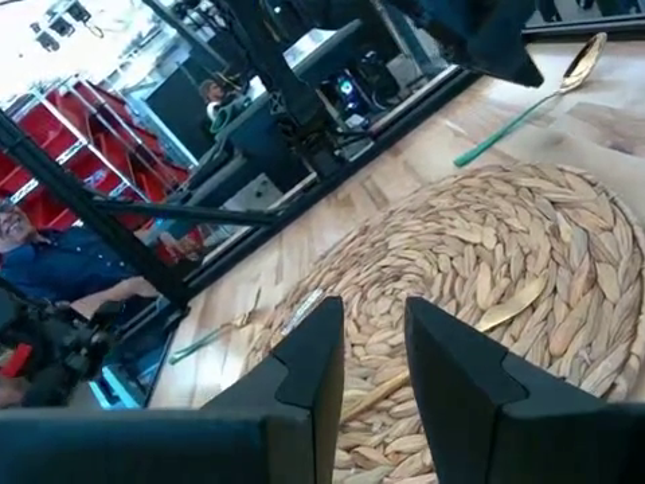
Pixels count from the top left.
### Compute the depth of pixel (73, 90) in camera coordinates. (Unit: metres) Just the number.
3.142

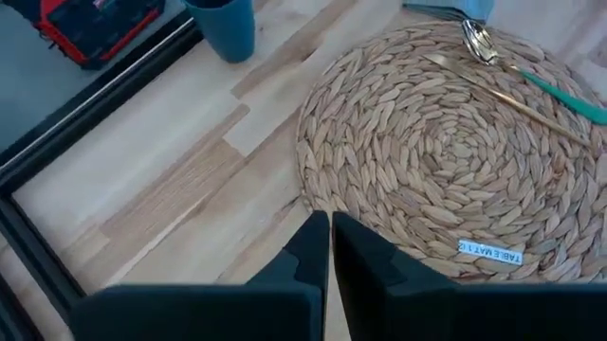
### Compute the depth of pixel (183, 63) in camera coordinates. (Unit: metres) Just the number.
0.429

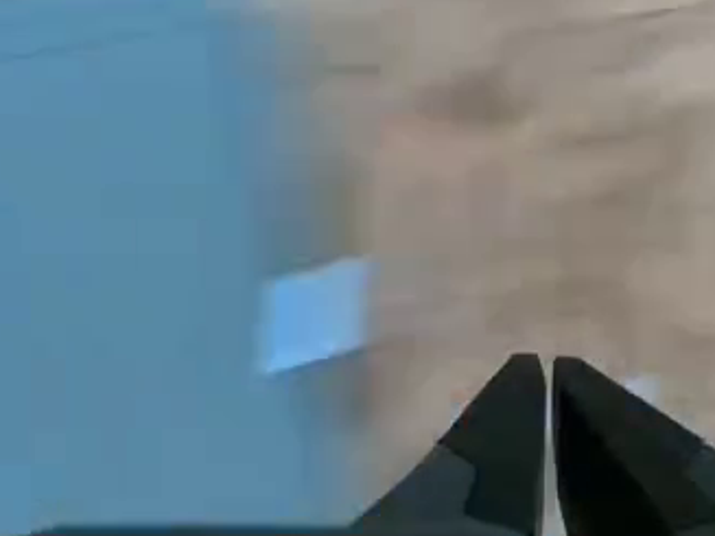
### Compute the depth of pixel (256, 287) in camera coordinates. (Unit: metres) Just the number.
0.208

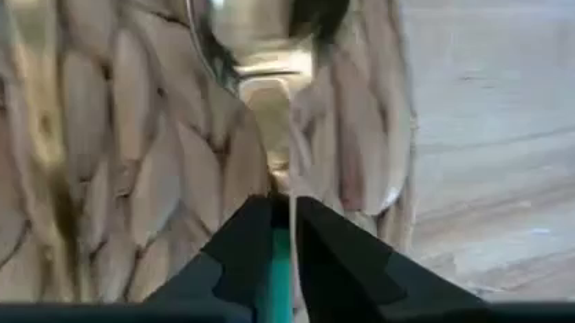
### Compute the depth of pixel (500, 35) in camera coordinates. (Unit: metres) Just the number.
0.163

